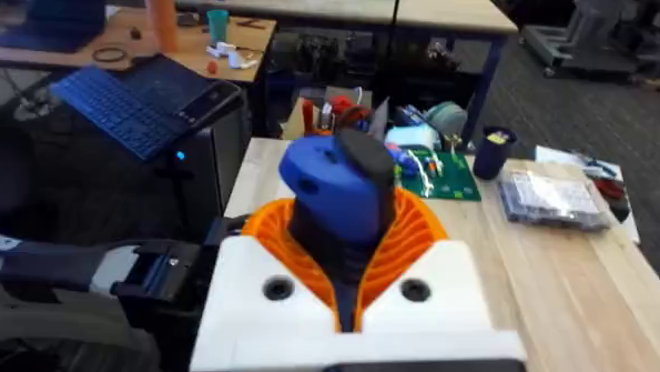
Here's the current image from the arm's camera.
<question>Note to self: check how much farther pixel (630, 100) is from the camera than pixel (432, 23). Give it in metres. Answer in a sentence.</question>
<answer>It's 1.21 m deeper.</answer>
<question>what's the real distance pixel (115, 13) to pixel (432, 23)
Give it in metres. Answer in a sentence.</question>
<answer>My estimate is 1.37 m.</answer>
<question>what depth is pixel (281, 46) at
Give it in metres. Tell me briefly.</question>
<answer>About 2.72 m.</answer>
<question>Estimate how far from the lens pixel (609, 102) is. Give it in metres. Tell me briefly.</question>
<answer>3.04 m, roughly.</answer>
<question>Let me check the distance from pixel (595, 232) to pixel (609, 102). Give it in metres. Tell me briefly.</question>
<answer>roughly 2.85 m</answer>
